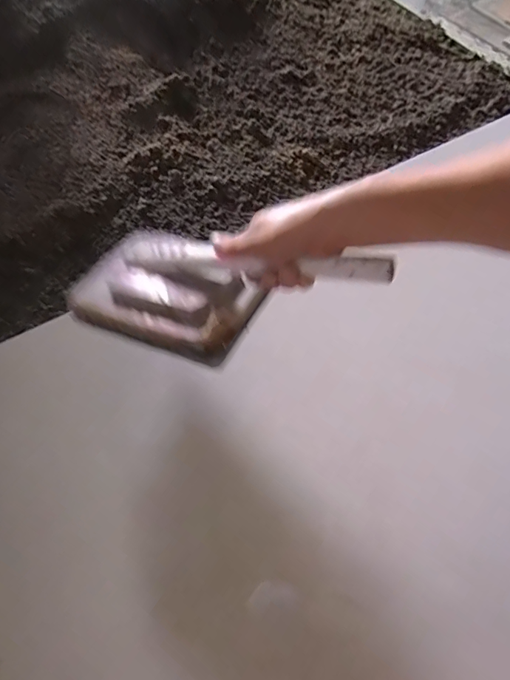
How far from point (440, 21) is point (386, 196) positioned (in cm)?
126.1

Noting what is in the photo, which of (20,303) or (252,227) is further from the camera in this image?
(20,303)

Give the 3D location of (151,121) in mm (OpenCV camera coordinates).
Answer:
(-214, -450, 890)

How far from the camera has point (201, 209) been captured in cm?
79.9

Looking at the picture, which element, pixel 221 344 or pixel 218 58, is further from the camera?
pixel 218 58

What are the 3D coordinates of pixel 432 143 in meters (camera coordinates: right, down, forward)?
(0.394, -0.436, 0.955)

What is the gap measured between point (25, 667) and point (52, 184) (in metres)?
0.728

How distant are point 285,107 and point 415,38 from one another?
1.673ft

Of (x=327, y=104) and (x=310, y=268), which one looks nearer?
(x=310, y=268)

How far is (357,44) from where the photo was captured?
1.111 m

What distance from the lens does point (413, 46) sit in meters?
1.153

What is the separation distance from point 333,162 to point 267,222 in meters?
0.571

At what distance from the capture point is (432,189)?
1.091ft

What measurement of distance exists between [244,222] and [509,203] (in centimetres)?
53.4

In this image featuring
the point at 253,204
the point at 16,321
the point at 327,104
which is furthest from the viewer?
the point at 327,104

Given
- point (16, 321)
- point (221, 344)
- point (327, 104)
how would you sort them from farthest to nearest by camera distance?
point (327, 104) → point (16, 321) → point (221, 344)

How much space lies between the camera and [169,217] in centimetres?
78.4

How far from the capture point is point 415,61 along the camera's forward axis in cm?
112.5

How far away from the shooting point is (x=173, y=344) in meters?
0.475

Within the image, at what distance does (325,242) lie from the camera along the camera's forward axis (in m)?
0.400

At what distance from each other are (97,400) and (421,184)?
471mm

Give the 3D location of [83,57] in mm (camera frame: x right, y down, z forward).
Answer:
(-381, -628, 958)

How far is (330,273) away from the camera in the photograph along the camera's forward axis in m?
0.412
